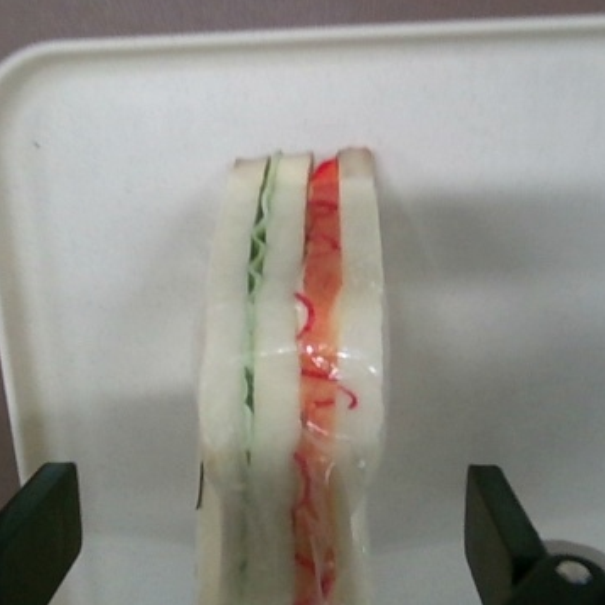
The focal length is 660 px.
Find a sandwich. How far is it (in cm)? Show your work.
Location: (294, 407)
Opposite edges: (196, 401), (384, 407)
Span in pixels = sqrt((384 - 196)^2 + (407 - 401)^2) = 188 px
Real span ≈ 4.5 cm
Depth = focal length * real span / span in pixels = 660 * 4.5 / 188 = 15.8 cm
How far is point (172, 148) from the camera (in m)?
0.222
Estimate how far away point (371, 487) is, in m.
0.247
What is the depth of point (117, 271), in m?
0.232
